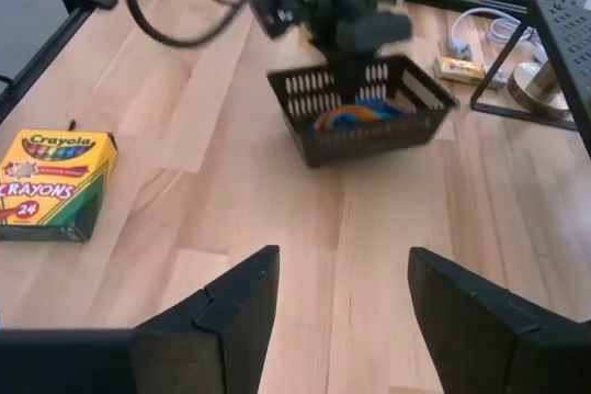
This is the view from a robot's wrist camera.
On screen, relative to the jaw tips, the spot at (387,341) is lower.
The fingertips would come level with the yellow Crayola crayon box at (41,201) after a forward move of 16 cm.
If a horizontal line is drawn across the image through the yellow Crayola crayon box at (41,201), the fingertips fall below it.
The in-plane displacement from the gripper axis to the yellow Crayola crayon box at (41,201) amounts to 23 cm to the left and 4 cm down.
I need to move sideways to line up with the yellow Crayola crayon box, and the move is 23 cm to the left.
